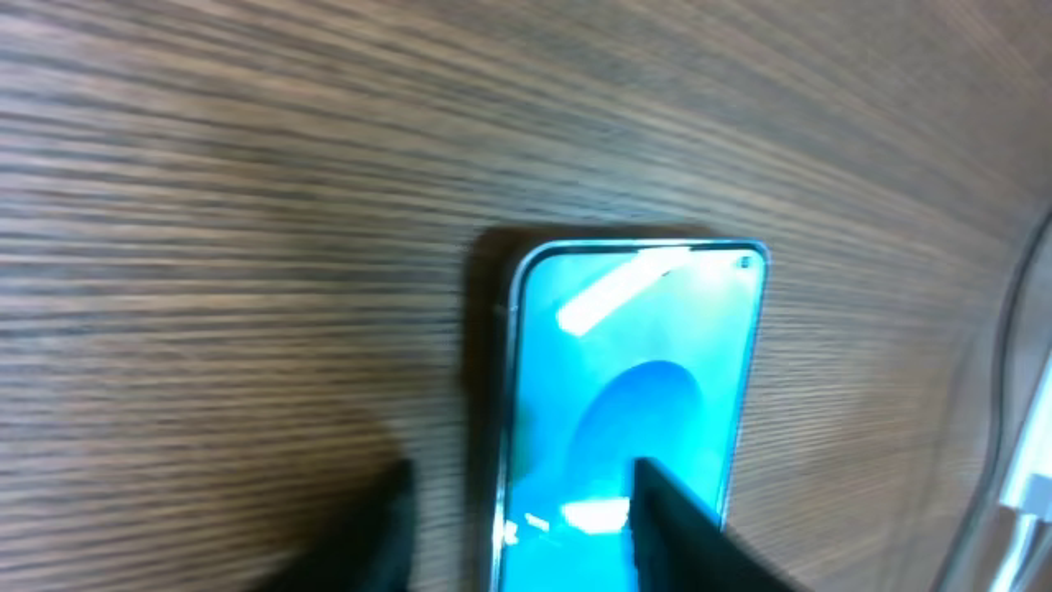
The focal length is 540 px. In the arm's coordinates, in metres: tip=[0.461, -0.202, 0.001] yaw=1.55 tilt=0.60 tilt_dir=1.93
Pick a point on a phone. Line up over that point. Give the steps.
Phone: pixel (633, 311)
Spot straight below the gripper: (516, 480)
Error right in the image ≈ 0.025 m
Error up in the image ≈ 0.029 m
Image right, in the arm's axes = (cos(yaw), sin(yaw)) = (cos(1.55), sin(1.55)) = (0.021, 1.000)
Image up, in the arm's axes = (-sin(yaw), cos(yaw)) = (-1.000, 0.021)
Move = error right * image right + error up * image up = 0.025 * (0.021, 1.000) + 0.029 * (-1.000, 0.021) = (-0.028, 0.026) m
Goal = tip + move = (0.461, -0.202) + (-0.028, 0.026) = (0.433, -0.176) m
Distance to move = sqrt((-0.028)^2 + 0.026^2) = 0.038 m
Lined up before the move (within 0.02 m)? 0.038 >= 0.02, so no
